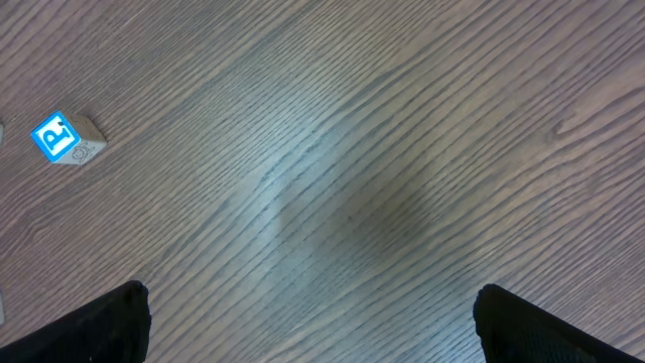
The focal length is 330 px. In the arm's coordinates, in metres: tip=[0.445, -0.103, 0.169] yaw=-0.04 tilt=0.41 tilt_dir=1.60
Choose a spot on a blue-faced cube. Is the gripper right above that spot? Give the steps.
Blue-faced cube: at (68, 137)
Where the gripper would land: (326, 218)
Offset right in the picture ≈ -0.199 m
Offset up in the picture ≈ 0.062 m
Picture right, in the arm's axes = (cos(yaw), sin(yaw)) = (cos(-0.04), sin(-0.04)) = (0.999, -0.040)
Picture up, in the arm's axes = (-sin(yaw), cos(yaw)) = (0.040, 0.999)
Move = offset right × picture right + offset up × picture up = -0.199 × (0.999, -0.040) + 0.062 × (0.040, 0.999) = (-0.196, 0.070) m
New position = tip + move = (0.445, -0.103) + (-0.196, 0.070) = (0.249, -0.033) m
Length of the move = √((-0.196)² + 0.070²) = 0.208 m
Lined up (within 0.02 m)? 0.208 ≥ 0.02, so no
